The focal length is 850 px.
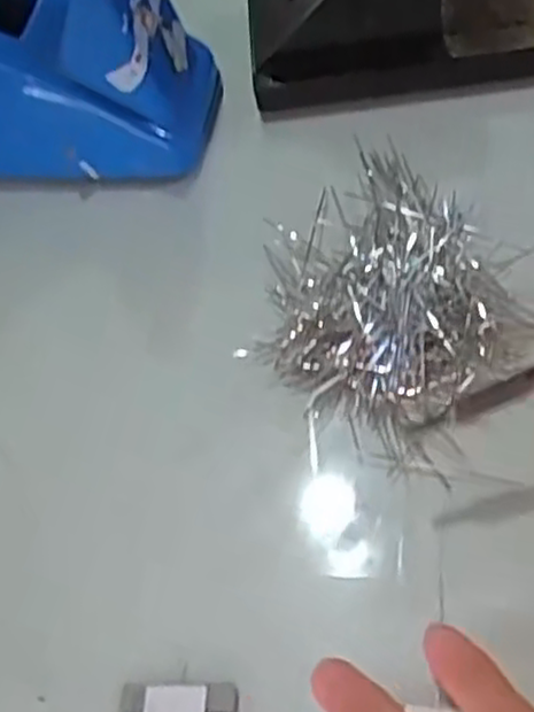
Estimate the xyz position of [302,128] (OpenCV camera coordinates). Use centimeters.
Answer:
(1.7, -10.9, 40.1)

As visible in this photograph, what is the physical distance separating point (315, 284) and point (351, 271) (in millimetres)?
16

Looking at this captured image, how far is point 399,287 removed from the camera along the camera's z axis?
34.3cm

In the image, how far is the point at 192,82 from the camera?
39.3 cm

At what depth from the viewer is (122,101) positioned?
1.214ft

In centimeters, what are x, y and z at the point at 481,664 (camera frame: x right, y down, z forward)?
(6.6, 9.4, 26.2)

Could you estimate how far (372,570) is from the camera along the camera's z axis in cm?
30.9

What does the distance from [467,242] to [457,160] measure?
4.8cm

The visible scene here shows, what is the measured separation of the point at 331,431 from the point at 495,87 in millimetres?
185

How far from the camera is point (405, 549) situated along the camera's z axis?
1.012ft

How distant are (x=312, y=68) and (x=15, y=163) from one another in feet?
0.469

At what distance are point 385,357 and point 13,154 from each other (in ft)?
0.641

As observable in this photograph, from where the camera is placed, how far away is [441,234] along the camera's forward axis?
351 mm

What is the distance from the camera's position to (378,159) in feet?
1.236

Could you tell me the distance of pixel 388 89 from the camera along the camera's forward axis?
0.394m

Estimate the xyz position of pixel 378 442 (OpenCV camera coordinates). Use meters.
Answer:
(0.043, 0.032, 0.322)

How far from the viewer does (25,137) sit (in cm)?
38.7
